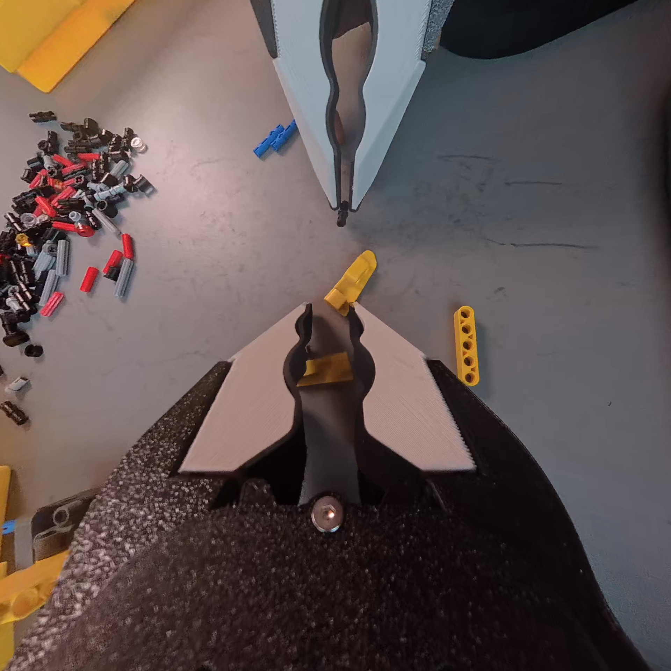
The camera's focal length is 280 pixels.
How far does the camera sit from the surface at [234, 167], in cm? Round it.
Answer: 18cm
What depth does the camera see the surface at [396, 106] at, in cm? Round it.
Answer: 12cm
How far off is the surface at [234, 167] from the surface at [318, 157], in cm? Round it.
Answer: 7cm
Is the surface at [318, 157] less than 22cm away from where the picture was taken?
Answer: yes
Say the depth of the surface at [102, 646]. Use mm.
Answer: 38mm
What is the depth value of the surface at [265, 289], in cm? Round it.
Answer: 16cm
